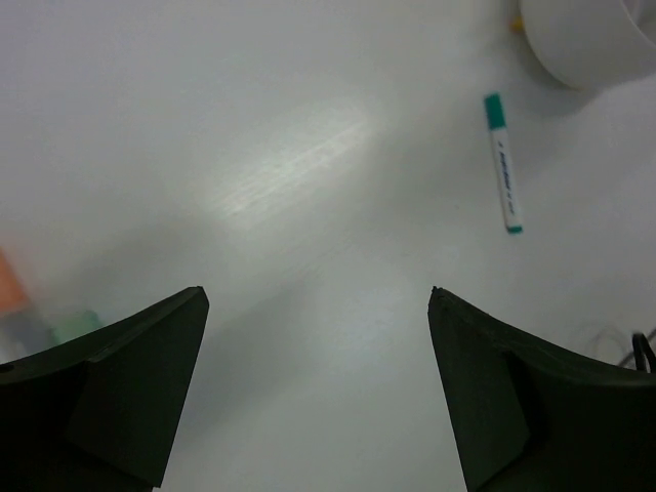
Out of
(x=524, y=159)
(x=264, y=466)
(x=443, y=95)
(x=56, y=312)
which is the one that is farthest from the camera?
(x=524, y=159)

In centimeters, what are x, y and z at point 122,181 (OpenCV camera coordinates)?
(-13.7, -4.2, 26.2)

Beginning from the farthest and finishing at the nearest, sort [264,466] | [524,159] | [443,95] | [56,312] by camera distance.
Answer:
[524,159]
[443,95]
[264,466]
[56,312]

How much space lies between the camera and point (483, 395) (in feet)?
0.307

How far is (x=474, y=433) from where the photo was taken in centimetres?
10.0

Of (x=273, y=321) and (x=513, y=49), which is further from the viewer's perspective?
(x=513, y=49)

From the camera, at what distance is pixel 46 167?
0.248 meters

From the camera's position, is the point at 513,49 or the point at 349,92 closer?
the point at 349,92

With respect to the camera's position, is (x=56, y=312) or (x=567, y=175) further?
(x=567, y=175)

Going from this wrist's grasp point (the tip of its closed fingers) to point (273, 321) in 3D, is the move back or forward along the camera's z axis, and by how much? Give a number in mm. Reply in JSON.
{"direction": "forward", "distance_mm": 147}

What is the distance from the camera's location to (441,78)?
329mm

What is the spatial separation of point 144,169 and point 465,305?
0.231 metres

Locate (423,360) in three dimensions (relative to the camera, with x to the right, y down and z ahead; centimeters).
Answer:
(7.7, 9.5, 33.6)

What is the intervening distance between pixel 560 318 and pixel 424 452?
0.179 m

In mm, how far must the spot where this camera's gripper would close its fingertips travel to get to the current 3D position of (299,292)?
154

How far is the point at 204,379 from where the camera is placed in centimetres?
28.3

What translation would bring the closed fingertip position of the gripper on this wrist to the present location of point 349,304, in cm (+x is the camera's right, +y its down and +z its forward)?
(2.0, 2.7, 16.5)

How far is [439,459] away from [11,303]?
0.339m

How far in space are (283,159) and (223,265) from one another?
88 millimetres

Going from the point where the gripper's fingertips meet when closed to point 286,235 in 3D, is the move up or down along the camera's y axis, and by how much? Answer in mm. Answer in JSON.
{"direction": "up", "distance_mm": 27}

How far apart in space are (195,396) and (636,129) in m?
0.473

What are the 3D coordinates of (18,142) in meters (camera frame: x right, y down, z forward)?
(-0.192, -0.063, 0.244)

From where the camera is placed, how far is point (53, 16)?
0.808 ft

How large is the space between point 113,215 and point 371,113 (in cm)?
20.0

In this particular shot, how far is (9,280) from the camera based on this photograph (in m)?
0.236

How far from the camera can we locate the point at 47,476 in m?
0.071

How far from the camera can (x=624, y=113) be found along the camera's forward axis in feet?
1.288
